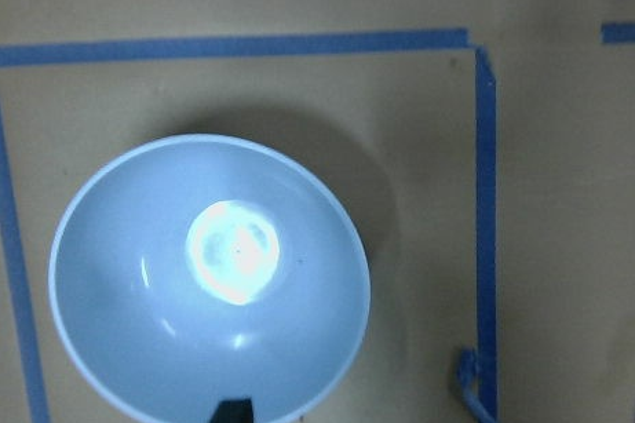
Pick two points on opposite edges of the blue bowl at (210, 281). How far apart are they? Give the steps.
Actual size: about 13.8 cm
Edge pixels: (51, 297), (368, 271)
Size in the image = sqrt((368 - 51)^2 + (297 - 271)^2) = 318 px
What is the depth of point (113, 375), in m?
0.291
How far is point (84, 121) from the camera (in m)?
0.309
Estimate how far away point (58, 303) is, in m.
0.278
